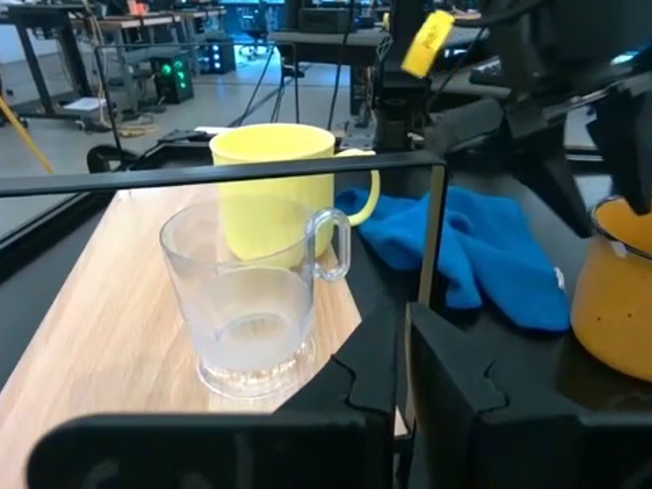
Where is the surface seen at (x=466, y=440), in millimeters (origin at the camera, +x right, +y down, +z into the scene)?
(20, 28, 62)

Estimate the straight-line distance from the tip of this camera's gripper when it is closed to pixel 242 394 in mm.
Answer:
156

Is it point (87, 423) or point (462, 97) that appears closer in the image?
point (87, 423)

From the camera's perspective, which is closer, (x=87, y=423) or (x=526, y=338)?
(x=87, y=423)

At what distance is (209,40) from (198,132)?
14.163ft

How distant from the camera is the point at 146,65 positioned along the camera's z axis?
4.242 m

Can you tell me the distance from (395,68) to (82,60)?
4.132 m

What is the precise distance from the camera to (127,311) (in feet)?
1.007

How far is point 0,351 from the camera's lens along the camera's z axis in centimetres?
34.8

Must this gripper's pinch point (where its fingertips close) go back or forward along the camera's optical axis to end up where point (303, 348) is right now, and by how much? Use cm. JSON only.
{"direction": "forward", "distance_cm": 13.8}

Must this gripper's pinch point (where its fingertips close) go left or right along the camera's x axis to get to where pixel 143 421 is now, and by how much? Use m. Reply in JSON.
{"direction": "left", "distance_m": 0.033}

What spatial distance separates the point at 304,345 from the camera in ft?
0.812

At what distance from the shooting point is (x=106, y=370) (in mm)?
260

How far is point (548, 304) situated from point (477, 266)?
0.215 ft

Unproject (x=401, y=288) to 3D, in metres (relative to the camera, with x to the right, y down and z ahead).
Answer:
(0.068, 0.040, 0.391)

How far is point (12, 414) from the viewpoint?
0.235 meters

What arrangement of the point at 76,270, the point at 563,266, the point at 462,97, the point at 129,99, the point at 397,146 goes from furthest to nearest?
the point at 129,99 > the point at 462,97 > the point at 397,146 > the point at 563,266 > the point at 76,270

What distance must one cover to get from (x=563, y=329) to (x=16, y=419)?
354 mm

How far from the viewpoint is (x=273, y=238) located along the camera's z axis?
243 millimetres

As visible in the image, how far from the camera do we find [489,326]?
34.0cm

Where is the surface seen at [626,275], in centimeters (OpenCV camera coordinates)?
(18.6, 1.9, 25.5)

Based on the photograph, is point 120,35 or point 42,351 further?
point 120,35

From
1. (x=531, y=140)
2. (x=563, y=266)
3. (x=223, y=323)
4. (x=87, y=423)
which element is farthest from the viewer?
(x=563, y=266)

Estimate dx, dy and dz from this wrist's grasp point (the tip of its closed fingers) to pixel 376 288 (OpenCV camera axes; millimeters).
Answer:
(28, 20, 285)

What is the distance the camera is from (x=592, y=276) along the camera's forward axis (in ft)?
0.927

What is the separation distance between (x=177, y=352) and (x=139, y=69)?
4536mm

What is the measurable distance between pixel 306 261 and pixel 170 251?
0.202 feet
